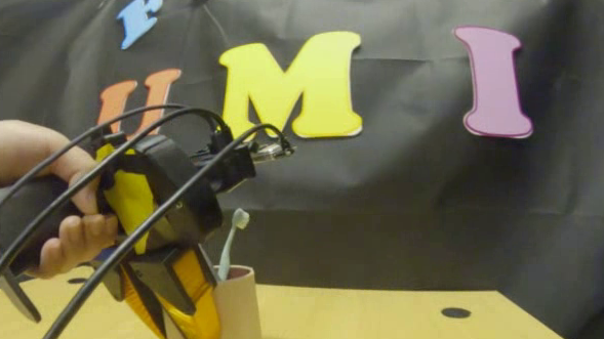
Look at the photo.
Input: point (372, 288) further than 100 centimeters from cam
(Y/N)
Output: N
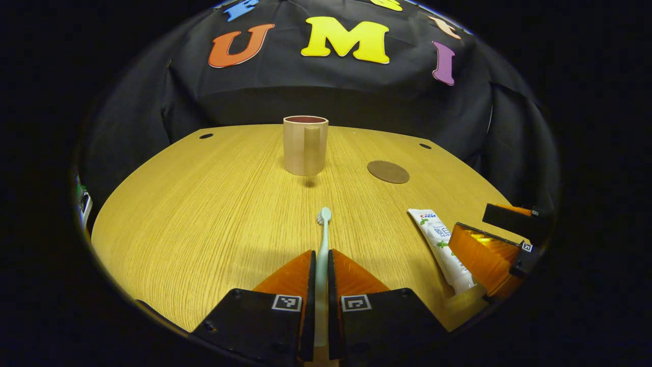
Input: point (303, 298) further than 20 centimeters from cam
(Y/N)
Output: N
